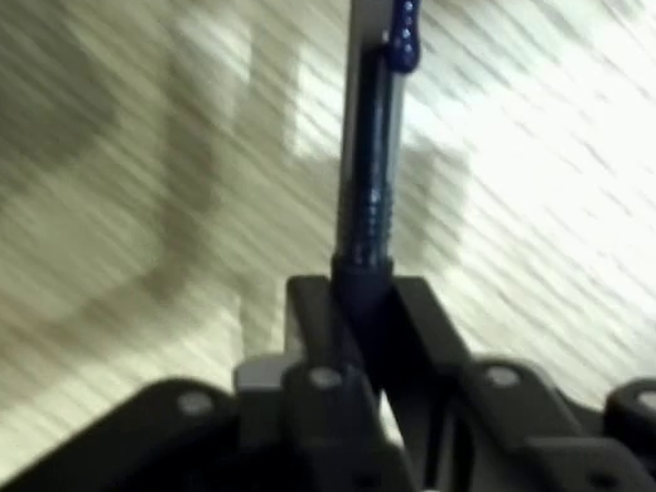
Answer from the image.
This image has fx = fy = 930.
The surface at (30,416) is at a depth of 9 in.
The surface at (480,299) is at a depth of 9 in.
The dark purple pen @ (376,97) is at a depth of 6 in.
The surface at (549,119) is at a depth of 8 in.
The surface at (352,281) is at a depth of 6 in.
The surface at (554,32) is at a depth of 8 in.
